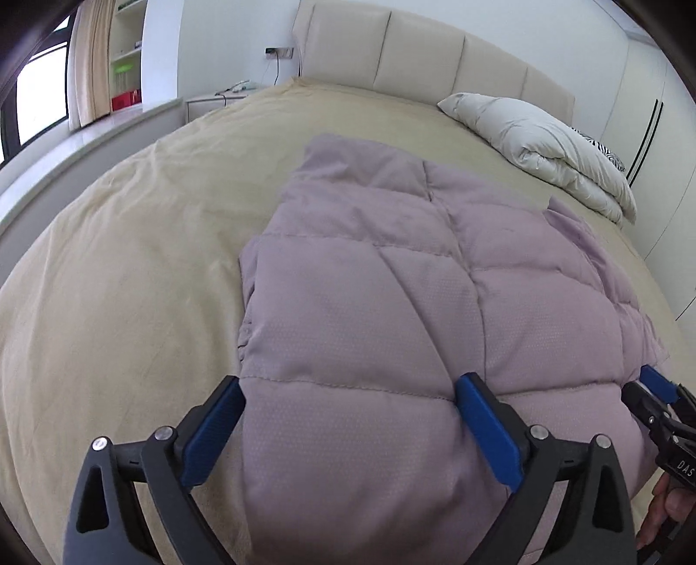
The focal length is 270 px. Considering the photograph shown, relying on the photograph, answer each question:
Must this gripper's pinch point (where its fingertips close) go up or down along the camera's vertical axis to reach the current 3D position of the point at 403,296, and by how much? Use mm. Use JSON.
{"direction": "up", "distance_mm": 37}

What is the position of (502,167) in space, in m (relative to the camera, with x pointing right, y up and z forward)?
(0.454, 0.390, 0.619)

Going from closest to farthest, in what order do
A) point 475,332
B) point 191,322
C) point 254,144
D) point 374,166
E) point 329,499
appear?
point 329,499, point 475,332, point 191,322, point 374,166, point 254,144

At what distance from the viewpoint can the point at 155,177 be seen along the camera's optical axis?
25.8 centimetres

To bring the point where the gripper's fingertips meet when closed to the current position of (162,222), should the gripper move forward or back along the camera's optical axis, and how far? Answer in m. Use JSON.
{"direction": "forward", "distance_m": 0.071}

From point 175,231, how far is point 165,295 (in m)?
0.08

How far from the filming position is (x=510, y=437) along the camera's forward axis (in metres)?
0.06

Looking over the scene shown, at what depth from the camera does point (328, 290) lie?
0.384 feet

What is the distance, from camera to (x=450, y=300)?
0.12 metres

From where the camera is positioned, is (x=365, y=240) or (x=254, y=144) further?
(x=254, y=144)

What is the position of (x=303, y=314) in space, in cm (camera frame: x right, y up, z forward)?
(-1.8, -0.6, 10.9)

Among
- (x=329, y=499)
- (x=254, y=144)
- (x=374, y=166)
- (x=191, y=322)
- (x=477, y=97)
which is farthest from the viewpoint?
(x=477, y=97)

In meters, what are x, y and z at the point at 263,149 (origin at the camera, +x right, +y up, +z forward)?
(-0.127, 0.228, 0.342)

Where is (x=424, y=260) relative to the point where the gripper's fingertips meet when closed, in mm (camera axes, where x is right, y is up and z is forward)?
(40, 56, 3)

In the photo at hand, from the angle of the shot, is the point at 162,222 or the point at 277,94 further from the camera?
the point at 277,94

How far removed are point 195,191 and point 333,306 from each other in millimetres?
242

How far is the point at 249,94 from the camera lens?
1075 millimetres

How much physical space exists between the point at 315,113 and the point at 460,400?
720 mm

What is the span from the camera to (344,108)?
690 mm

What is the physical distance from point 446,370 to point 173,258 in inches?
7.88

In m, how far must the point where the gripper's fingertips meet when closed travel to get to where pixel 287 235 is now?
0.08

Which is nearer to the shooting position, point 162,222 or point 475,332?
point 475,332

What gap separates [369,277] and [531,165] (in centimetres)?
91.5

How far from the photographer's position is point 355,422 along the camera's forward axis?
8.7 cm

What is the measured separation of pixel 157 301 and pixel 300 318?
0.377ft

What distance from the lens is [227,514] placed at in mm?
78

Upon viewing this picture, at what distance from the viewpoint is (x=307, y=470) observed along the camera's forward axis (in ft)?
0.25
